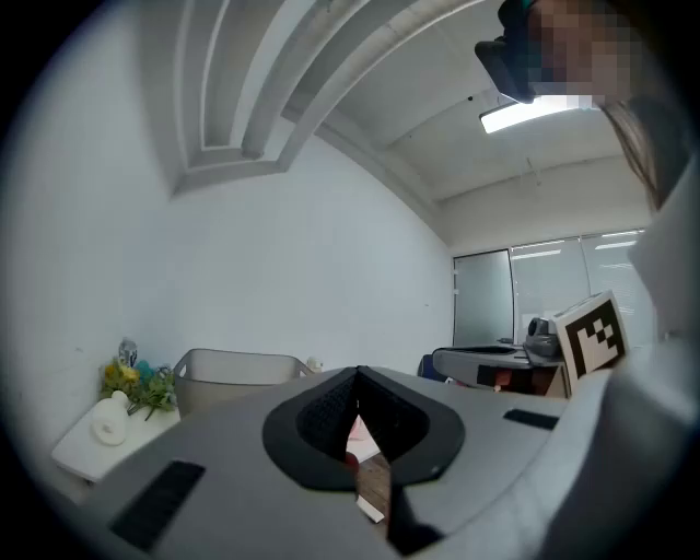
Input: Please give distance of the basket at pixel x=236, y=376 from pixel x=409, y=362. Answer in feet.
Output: 5.1 ft
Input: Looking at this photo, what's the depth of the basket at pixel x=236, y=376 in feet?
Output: 1.5 ft
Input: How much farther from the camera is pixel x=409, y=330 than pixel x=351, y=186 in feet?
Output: 1.0 ft
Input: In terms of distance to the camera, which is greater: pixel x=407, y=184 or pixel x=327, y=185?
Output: pixel x=407, y=184
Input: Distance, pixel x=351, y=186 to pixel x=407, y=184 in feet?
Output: 4.6 ft
